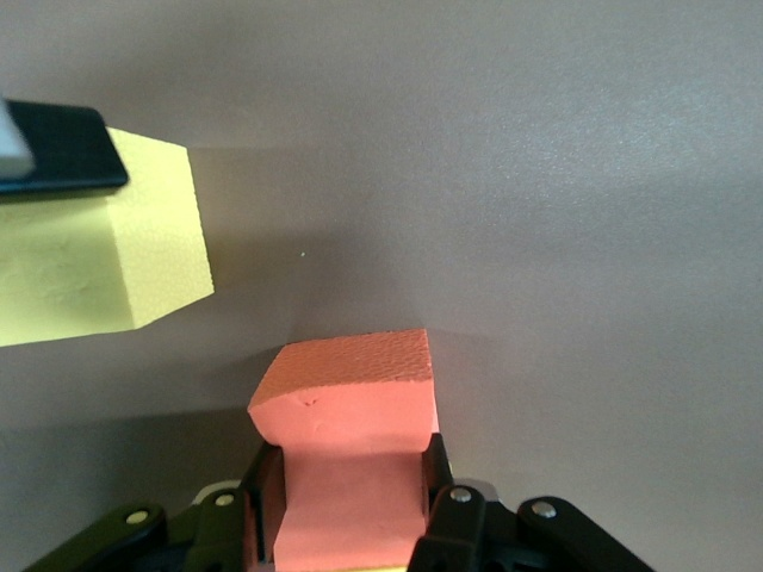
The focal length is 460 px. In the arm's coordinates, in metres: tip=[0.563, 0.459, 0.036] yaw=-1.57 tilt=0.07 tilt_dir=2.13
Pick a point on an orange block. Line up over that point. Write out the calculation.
Orange block: at (346, 411)
Going straight down, the gripper lands at: (353, 455)
Gap right in the picture ≈ 0.001 m
Gap up in the picture ≈ 0.027 m
Picture right, in the arm's axes = (cos(yaw), sin(yaw)) = (cos(-1.57), sin(-1.57)) = (0.001, -1.000)
Picture up, in the arm's axes = (-sin(yaw), cos(yaw)) = (1.000, 0.001)
Move = gap right × picture right + gap up × picture up = 0.001 × (0.001, -1.000) + 0.027 × (1.000, 0.001) = (0.027, -0.001) m
Goal = tip + move = (0.563, 0.459) + (0.027, -0.001) = (0.590, 0.458) m
Distance to move = √(0.027² + (-0.001)²) = 0.027 m
Lined up before the move (within 0.02 m)? 0.027 ≥ 0.02, so no
